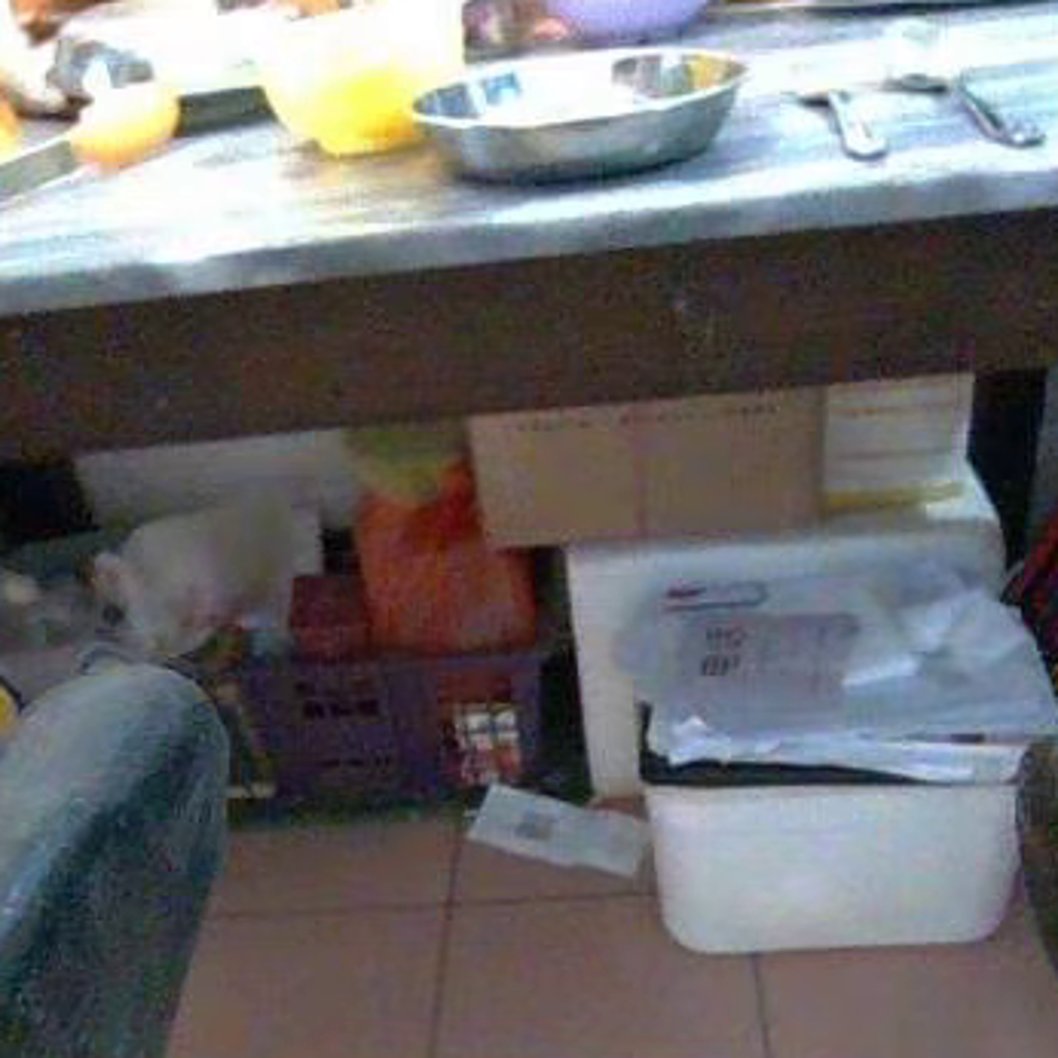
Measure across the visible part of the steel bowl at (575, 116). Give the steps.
Real size ≈ 13.0 cm
Edge pixels: (424, 129), (732, 103)
Size in the image = √((732 - 424)² + (129 - 103)²) = 309 px
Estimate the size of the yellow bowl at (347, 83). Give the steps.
Real size ≈ 9.9 cm
Edge pixels: (269, 101), (463, 58)
Size in the image = √((463 - 269)² + (101 - 58)²) = 199 px
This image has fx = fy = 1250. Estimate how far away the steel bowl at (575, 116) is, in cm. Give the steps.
Depth = focal length · real size / size in the image = 1250 · 13.0 / 309 = 52.6 cm
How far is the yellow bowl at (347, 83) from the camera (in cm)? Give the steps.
Depth = focal length · real size / size in the image = 1250 · 9.9 / 199 = 62.2 cm
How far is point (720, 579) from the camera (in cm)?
107.6
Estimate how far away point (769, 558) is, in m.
1.068
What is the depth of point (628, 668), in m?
1.045
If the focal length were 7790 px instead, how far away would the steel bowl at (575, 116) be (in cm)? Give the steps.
Depth = focal length · real size / size in the image = 7790 · 13.0 / 309 = 327.7 cm
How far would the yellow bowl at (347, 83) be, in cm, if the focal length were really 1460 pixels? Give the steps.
Depth = focal length · real size / size in the image = 1460 · 9.9 / 199 = 72.6 cm
